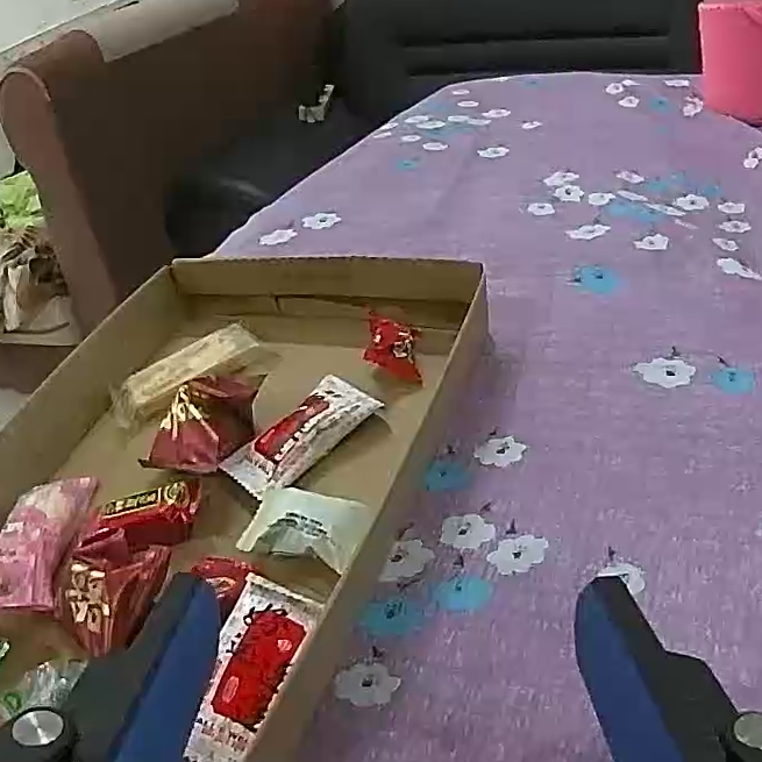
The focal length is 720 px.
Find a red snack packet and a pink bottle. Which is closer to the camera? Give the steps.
Red snack packet: pixel (207, 424), depth ≈ 31.6 cm
Pink bottle: pixel (743, 25), depth ≈ 48.4 cm
Depths: 31.6 < 48.4
Answer: red snack packet
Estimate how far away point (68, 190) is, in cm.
126.7
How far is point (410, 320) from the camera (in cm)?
38.5
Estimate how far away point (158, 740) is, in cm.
8.4
